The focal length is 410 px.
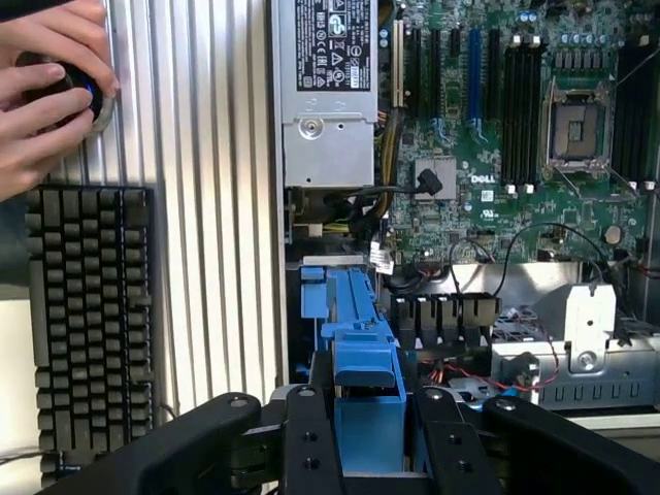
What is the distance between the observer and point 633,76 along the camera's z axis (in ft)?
1.420

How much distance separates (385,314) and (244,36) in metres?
0.336

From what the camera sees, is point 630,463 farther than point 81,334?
No

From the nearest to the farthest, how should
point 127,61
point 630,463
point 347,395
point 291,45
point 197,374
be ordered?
point 630,463, point 347,395, point 291,45, point 127,61, point 197,374

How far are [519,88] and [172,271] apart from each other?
429mm

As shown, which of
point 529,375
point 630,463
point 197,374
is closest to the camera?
point 630,463

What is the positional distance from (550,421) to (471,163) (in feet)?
1.260

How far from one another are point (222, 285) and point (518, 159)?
0.357m

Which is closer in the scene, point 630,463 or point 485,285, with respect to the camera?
point 630,463

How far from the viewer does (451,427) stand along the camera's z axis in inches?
3.59

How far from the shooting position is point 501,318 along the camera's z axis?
461 millimetres

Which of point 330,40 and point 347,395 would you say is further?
point 330,40

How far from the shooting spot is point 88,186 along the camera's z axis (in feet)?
1.403

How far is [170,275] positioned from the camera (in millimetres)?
460

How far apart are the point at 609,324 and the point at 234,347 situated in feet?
1.286

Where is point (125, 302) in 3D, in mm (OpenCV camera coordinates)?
(-221, 55, 436)

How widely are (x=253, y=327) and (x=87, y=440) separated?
220mm

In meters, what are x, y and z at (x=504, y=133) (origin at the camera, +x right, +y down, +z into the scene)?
(0.188, -0.127, 0.433)

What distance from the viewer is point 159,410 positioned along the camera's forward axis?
473 mm

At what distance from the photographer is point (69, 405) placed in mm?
445

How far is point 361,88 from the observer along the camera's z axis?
27.8 cm

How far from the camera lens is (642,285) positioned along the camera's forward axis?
46.5 cm

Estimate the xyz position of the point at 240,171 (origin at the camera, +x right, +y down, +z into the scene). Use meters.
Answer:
(-0.098, -0.089, 0.448)
